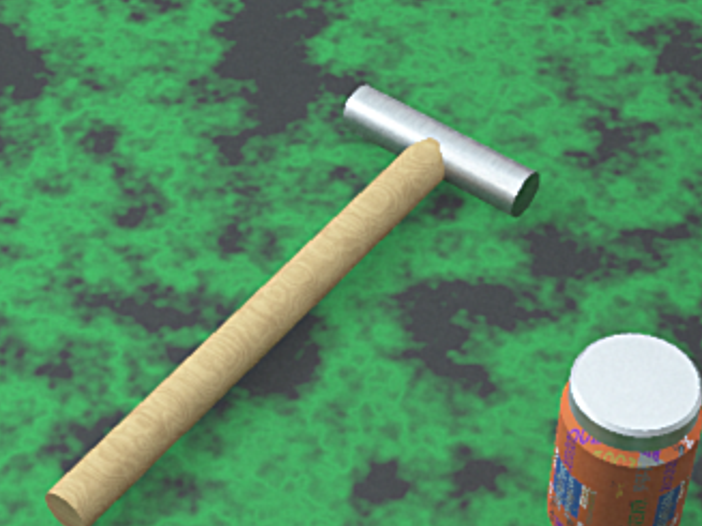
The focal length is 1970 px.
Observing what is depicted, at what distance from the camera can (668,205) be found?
3.445 ft

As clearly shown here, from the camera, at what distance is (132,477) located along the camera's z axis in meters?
0.911

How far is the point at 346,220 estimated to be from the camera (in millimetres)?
1007

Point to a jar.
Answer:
(625,447)

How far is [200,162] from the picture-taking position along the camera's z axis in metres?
1.070

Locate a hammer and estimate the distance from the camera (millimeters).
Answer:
(295, 290), 977 millimeters
